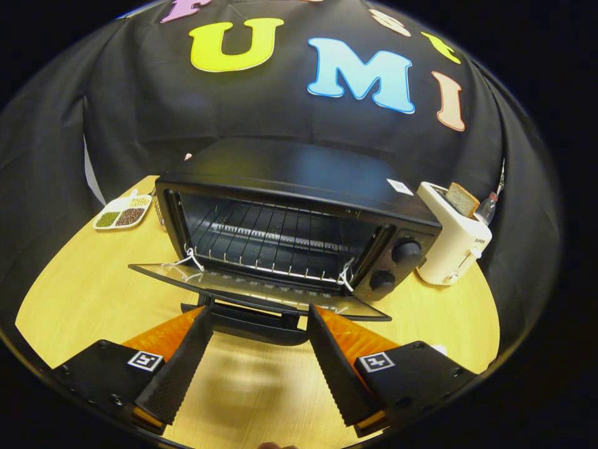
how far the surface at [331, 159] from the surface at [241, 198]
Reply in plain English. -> Measured in 3D, the distance from the surface at [331, 159] to the surface at [241, 198] is 17.2 centimeters.
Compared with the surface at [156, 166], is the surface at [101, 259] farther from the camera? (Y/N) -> N.
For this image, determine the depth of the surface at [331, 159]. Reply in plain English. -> The surface at [331, 159] is at a depth of 29.1 centimeters.
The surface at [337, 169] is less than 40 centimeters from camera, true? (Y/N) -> Y.
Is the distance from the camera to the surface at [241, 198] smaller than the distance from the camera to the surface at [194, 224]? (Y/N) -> Y.
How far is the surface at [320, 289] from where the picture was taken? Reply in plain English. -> The camera depth at the surface at [320, 289] is 28.3 centimeters.
